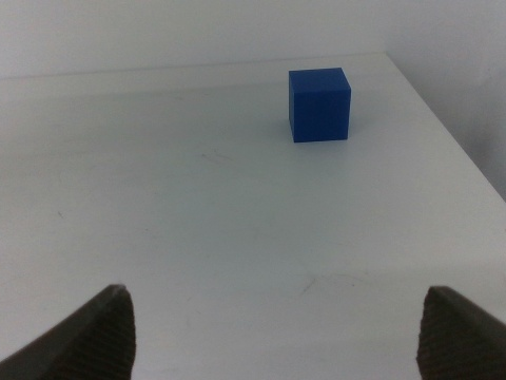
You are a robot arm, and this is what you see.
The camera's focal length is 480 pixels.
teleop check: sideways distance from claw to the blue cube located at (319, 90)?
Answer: To be in line with the blue cube located at (319, 90), the fingertips should slide 53 mm to the right.
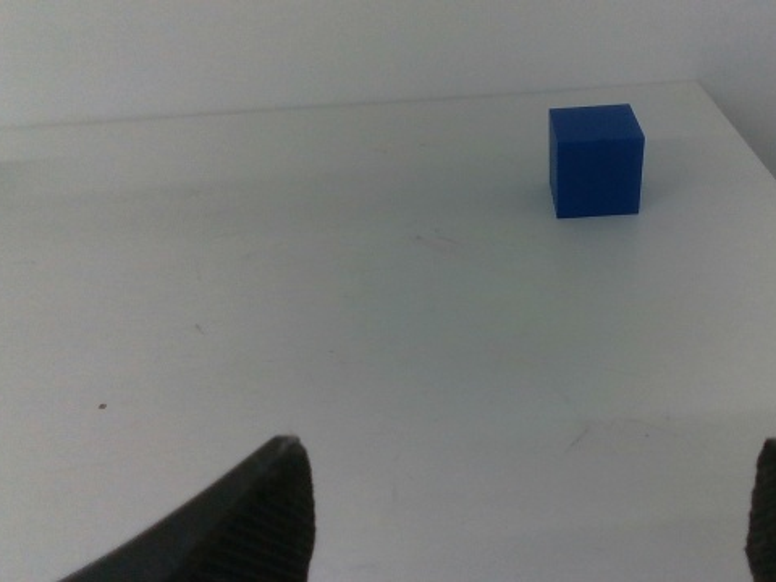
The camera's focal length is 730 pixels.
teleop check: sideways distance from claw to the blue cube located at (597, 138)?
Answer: To be in line with the blue cube located at (597, 138), the fingertips should slide 53 mm to the right.
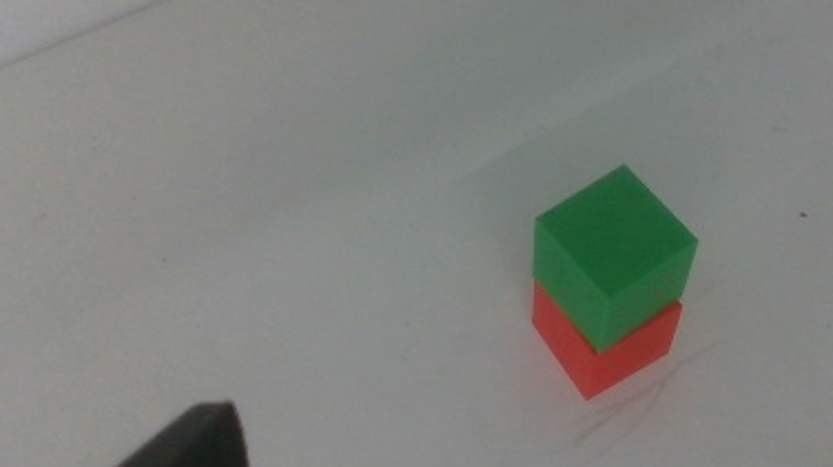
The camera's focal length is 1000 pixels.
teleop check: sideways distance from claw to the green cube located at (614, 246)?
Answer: To be in line with the green cube located at (614, 246), the fingertips should slide 31 mm to the right.
